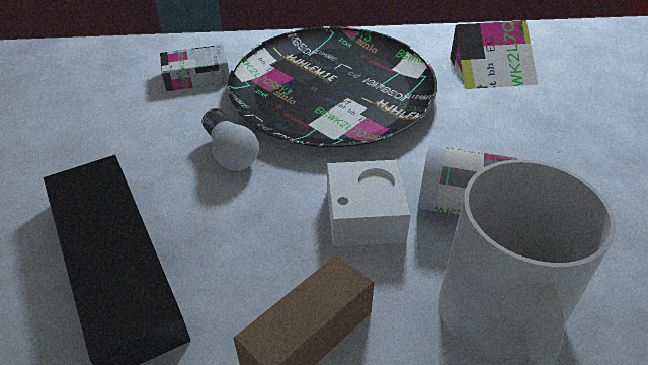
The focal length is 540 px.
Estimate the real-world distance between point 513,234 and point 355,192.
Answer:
~13.1 centimeters
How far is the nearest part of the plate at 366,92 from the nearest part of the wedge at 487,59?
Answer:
~3.7 centimeters
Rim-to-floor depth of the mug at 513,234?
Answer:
~10.6 centimeters
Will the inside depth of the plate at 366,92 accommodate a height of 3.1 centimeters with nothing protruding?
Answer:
Nope
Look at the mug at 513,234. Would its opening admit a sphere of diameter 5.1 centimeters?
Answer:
Yep
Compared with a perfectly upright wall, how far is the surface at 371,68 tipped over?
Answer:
~90 degrees
